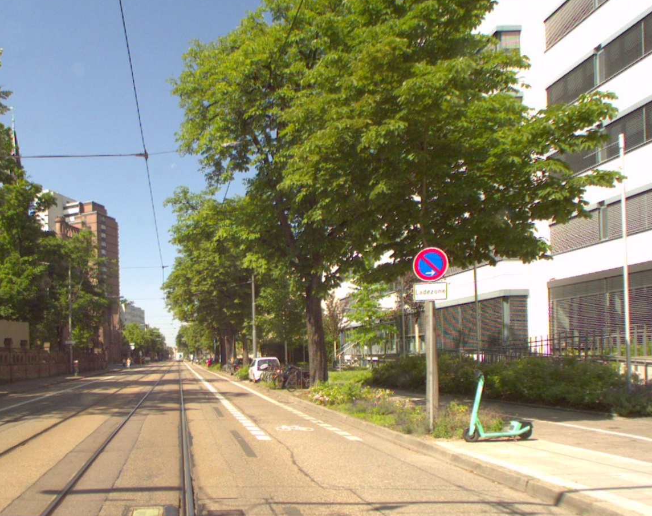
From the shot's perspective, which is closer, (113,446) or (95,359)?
(113,446)

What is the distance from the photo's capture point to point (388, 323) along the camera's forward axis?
3682 cm

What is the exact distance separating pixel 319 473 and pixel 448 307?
28323 millimetres

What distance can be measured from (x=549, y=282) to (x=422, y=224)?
1885cm

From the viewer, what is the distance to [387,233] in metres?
15.2

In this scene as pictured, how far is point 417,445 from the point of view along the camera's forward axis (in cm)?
993

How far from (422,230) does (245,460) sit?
6.34 m

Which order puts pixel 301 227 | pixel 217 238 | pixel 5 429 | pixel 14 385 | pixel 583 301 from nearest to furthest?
1. pixel 5 429
2. pixel 301 227
3. pixel 217 238
4. pixel 583 301
5. pixel 14 385

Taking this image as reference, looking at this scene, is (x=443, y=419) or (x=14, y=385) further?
(x=14, y=385)

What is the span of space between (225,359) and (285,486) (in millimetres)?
55481

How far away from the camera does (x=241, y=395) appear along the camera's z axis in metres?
21.2

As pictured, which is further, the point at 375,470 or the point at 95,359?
the point at 95,359

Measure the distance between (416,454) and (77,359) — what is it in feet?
175

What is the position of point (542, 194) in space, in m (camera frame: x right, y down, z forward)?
(3.46, -0.96, 11.14)

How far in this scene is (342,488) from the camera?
21.2ft

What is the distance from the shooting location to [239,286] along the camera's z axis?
4474cm

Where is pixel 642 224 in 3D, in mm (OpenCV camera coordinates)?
(10974, -893, 24728)

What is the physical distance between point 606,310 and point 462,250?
580 inches

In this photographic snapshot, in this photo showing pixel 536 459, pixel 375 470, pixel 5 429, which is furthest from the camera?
pixel 5 429

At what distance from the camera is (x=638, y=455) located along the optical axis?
8.65m

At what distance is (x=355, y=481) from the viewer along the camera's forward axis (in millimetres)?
6765

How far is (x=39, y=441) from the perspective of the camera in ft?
29.4

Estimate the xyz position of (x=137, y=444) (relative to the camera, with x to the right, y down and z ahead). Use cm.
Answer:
(-322, 314, 880)
